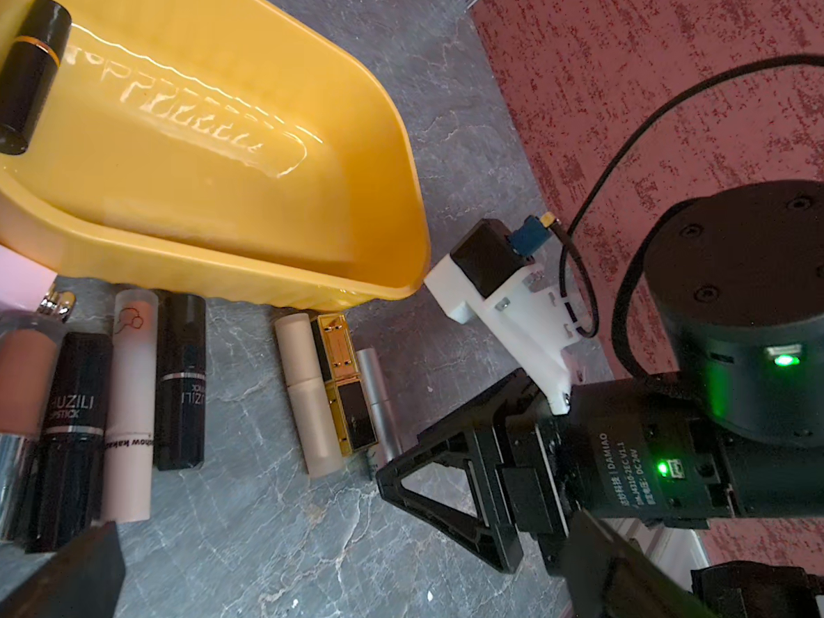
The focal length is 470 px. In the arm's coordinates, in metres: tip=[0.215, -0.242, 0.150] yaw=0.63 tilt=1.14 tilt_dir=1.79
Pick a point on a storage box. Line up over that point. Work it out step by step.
Storage box: at (187, 261)
Going straight down, the gripper lands at: (108, 557)
Gap right in the image ~ -0.013 m (as if seen from straight overhead; perspective puts the point's pixel right of the landing spot)
Gap up in the image ~ 0.095 m
Image right, in the arm's axes = (cos(yaw), sin(yaw)) = (cos(0.63), sin(0.63)) = (0.808, 0.589)
Image up, in the arm's axes = (-sin(yaw), cos(yaw)) = (-0.589, 0.808)
Move = gap right * image right + gap up * image up = -0.013 * (0.808, 0.589) + 0.095 * (-0.589, 0.808) = (-0.066, 0.069) m
New position = tip + move = (0.215, -0.242) + (-0.066, 0.069) = (0.149, -0.173) m
Distance to move = sqrt((-0.066)**2 + 0.069**2) = 0.095 m
Lined up before the move (within 0.02 m)? 0.095 >= 0.02, so no
